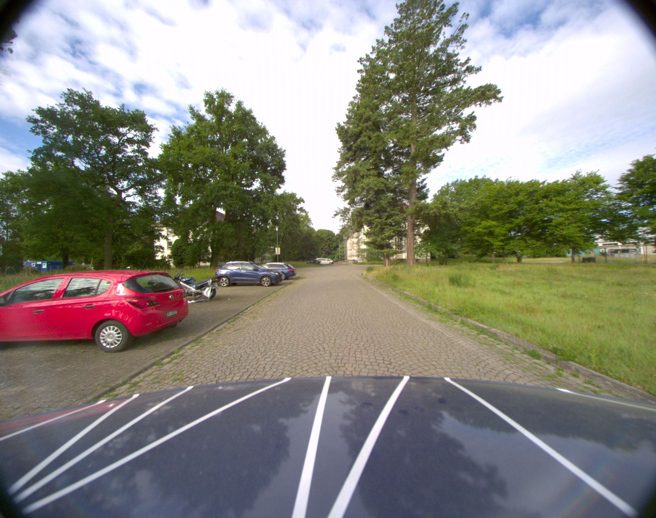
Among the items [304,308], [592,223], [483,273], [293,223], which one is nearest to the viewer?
[304,308]

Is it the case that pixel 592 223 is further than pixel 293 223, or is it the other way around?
pixel 293 223

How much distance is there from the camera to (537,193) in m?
27.4

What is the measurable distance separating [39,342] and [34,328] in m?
0.25

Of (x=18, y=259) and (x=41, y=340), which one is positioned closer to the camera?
(x=41, y=340)

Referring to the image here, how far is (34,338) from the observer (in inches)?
160

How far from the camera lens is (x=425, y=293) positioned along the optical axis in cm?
947

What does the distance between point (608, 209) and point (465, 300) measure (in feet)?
78.3

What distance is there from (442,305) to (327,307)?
12.1 feet

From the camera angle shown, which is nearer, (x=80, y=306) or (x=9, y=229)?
(x=80, y=306)

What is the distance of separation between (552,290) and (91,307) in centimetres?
1387

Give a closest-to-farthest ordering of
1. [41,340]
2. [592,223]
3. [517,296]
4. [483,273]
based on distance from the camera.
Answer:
[41,340] → [517,296] → [483,273] → [592,223]

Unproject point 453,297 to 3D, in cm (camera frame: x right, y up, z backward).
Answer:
(424, -124, -790)

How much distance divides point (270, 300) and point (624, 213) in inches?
1290

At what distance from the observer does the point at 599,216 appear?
22.4 meters

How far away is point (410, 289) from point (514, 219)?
95.5 feet

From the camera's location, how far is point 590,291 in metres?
8.90

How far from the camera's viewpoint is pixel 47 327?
407 cm

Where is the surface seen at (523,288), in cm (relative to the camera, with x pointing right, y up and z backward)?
(835, -118, -991)

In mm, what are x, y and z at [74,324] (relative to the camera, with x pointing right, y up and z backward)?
(-4519, -1115, -4083)

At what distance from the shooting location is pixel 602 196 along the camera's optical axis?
2349cm

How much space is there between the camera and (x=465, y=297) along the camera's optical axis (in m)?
8.21

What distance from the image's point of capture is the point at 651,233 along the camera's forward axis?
17.2 metres
